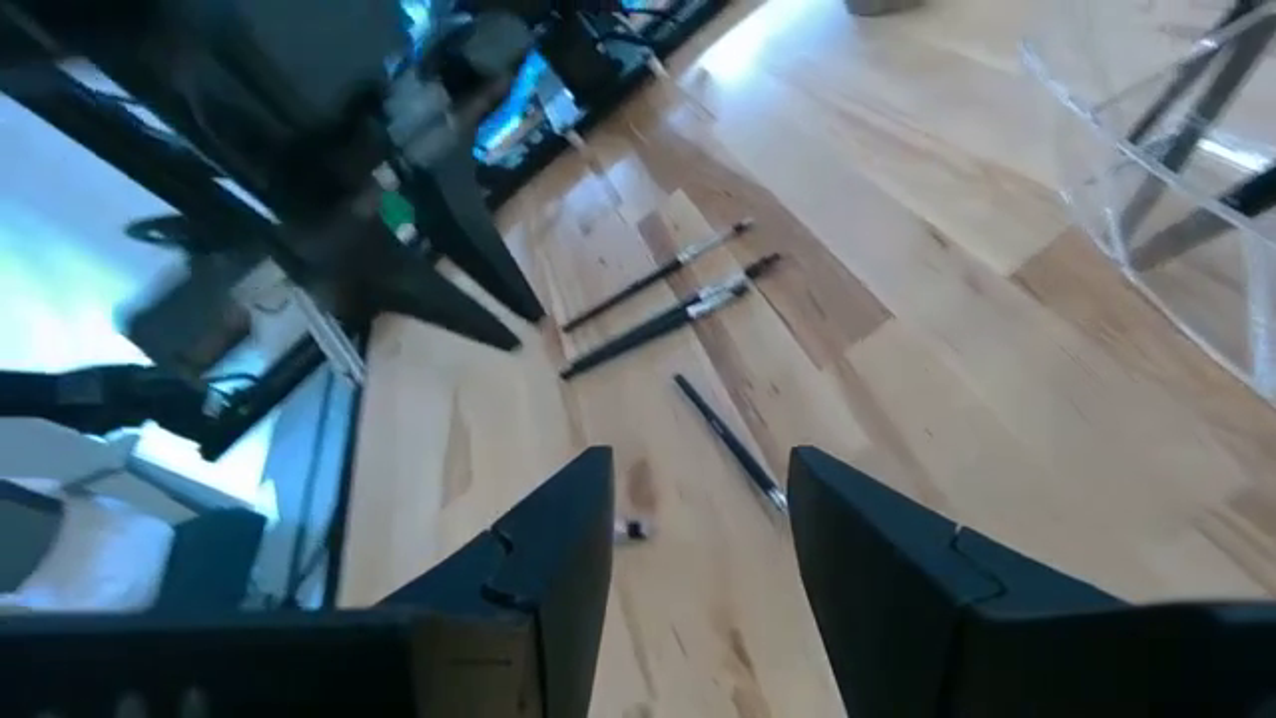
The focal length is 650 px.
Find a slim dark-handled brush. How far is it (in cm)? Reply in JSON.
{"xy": [728, 290], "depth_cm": 38.6}
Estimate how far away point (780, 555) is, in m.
0.270
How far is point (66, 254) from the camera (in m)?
2.601
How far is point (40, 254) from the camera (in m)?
2.546
